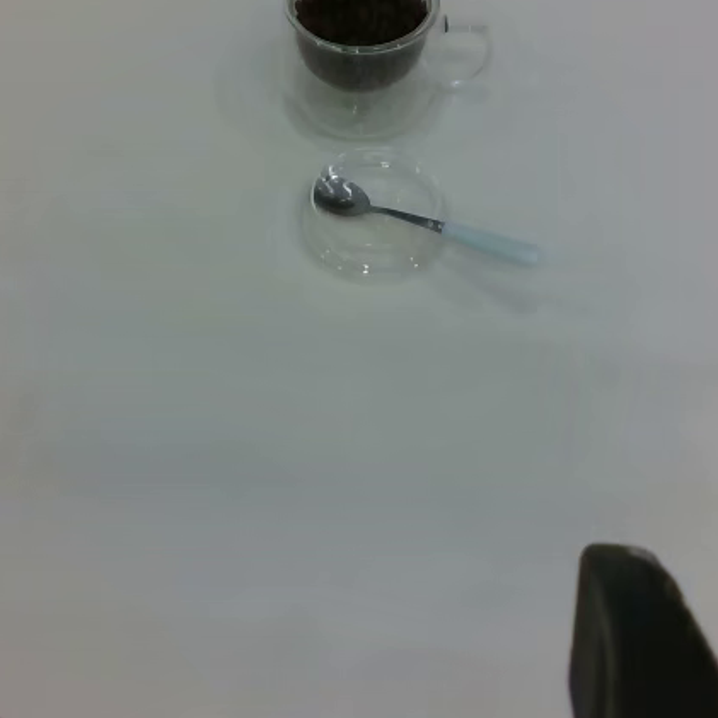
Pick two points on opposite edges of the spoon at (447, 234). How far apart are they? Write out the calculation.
Real size ≈ 13.2 cm
Edges: (314, 184), (529, 265)
Size in pixels = √((529 - 314)² + (265 - 184)²) = 230 px
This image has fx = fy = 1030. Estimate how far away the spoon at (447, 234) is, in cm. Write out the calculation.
Depth = focal length · real size / size in pixels = 1030 · 13.2 / 230 = 59.1 cm
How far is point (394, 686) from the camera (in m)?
0.453
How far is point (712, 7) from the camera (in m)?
0.684
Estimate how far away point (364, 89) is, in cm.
60.5
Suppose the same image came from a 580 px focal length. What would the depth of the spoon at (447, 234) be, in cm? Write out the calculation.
Depth = focal length · real size / size in pixels = 580 · 13.2 / 230 = 33.3 cm
